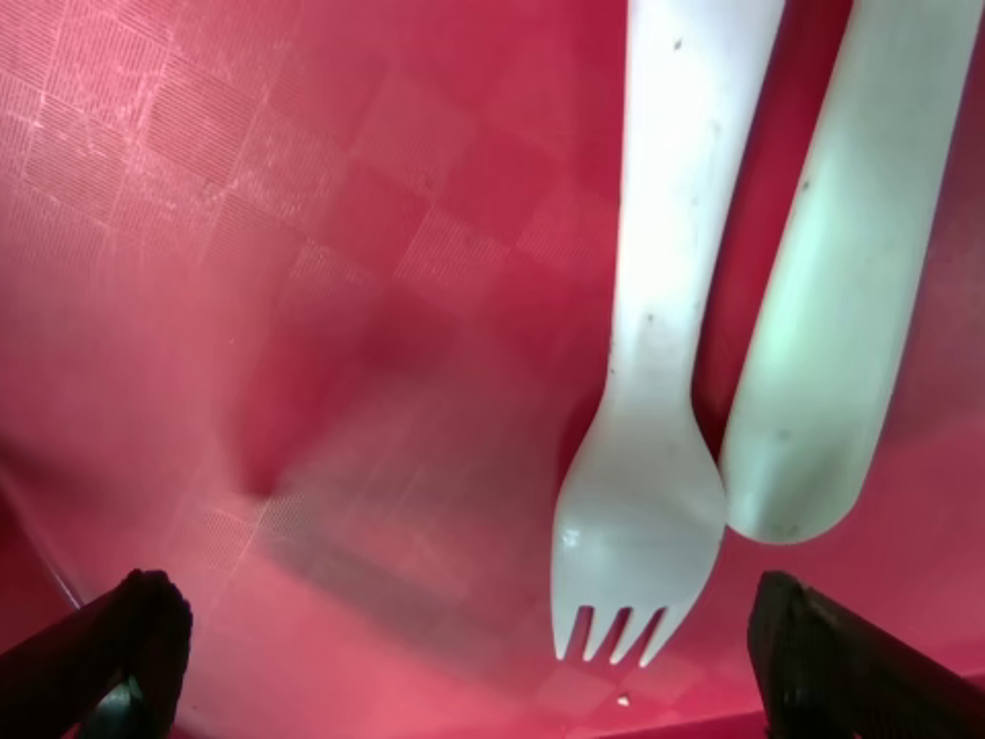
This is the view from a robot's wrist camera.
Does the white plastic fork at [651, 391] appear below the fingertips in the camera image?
No.
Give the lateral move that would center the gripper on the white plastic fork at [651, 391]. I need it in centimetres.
Something like 2.6 cm to the right.
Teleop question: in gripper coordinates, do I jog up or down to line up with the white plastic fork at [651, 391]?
It's up.
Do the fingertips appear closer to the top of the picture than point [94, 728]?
Yes.
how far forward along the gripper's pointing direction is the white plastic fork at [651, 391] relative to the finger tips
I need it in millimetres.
About 12 mm.
